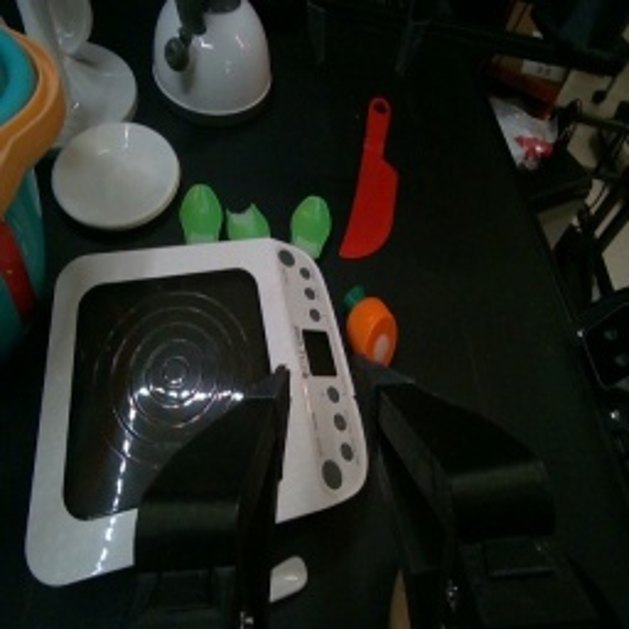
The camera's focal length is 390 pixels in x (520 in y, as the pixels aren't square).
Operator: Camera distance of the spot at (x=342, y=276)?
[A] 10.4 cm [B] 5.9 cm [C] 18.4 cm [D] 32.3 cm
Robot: [D]
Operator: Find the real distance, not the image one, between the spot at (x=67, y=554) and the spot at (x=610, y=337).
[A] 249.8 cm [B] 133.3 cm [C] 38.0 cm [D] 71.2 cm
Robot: [C]
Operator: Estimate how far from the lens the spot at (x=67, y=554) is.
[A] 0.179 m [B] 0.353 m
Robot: [A]
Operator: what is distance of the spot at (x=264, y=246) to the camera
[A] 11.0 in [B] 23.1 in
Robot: [A]
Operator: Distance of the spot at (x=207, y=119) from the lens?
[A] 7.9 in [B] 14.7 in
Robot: [B]
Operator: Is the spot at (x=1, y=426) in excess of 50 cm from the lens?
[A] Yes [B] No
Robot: [B]
